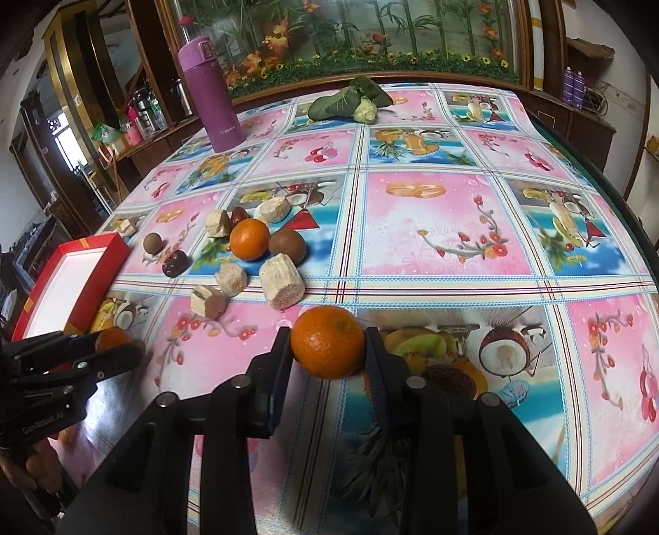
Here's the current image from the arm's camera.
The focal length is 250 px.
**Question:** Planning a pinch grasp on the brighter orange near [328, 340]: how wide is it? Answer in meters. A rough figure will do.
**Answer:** About 0.03 m.

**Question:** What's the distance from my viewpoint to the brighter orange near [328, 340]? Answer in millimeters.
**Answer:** About 103 mm.

